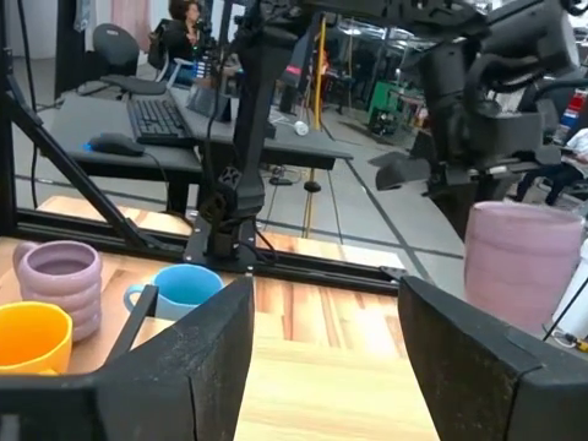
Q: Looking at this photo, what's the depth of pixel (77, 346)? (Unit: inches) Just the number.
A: 19.1
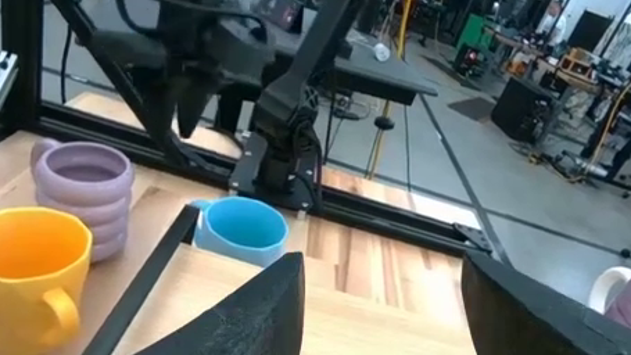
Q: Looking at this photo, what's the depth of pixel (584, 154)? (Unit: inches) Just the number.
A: 171.9
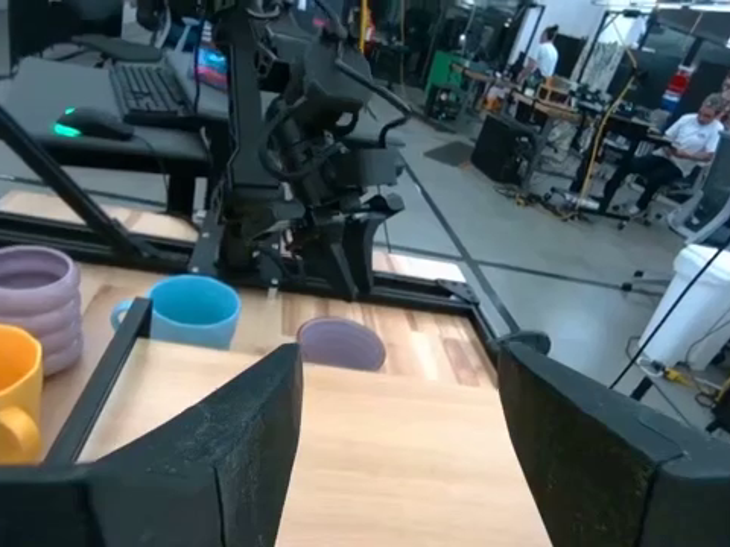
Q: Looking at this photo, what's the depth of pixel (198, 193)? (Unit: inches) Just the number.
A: 38.3
